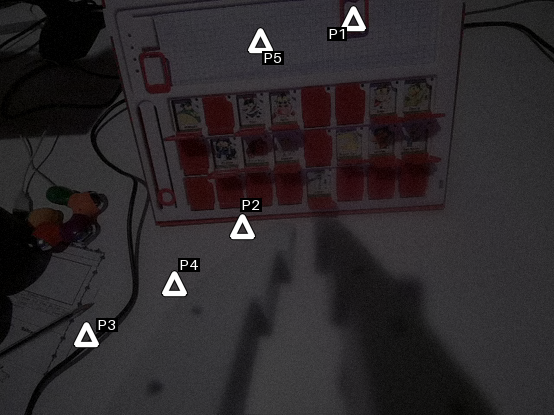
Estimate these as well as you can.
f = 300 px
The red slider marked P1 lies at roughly 10.1in from the camera.
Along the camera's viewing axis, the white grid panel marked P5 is 10.5in out.
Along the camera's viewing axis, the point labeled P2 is 12.8in out.
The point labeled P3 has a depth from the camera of 11.3in.
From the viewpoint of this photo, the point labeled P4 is 11.9in away.
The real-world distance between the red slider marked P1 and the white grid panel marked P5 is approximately 3.2in.
